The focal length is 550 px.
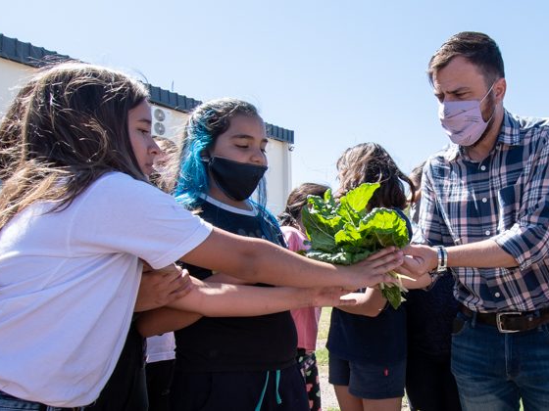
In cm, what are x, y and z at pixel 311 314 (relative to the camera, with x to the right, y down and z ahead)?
(25, 76, 384)

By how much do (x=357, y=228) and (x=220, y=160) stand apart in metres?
0.69

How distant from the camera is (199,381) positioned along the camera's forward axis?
212 cm

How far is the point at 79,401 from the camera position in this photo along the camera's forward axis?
66.2 inches

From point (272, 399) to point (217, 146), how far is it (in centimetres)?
115

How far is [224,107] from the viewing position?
2640mm

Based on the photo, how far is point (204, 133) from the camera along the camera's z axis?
262cm

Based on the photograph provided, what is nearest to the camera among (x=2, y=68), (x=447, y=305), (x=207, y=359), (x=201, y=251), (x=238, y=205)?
(x=201, y=251)

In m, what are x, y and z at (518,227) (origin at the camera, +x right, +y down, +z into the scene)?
(1.11, 0.10, 2.55)

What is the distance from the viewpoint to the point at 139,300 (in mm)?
2038

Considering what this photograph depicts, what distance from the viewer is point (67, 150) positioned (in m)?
1.83

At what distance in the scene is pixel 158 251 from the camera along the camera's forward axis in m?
1.70

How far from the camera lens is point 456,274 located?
9.59 feet

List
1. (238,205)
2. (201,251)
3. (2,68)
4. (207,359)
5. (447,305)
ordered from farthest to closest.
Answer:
1. (2,68)
2. (447,305)
3. (238,205)
4. (207,359)
5. (201,251)

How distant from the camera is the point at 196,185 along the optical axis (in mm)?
2510

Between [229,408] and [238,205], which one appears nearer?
[229,408]

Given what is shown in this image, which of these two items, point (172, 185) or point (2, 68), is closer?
point (172, 185)

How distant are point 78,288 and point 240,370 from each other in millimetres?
792

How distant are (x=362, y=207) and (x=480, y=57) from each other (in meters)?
1.02

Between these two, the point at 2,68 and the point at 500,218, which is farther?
the point at 2,68

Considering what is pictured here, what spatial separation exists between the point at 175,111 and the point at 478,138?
19.2 m

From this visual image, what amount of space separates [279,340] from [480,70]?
1704 mm

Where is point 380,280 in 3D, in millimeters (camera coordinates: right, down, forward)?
(456, 322, 2390)
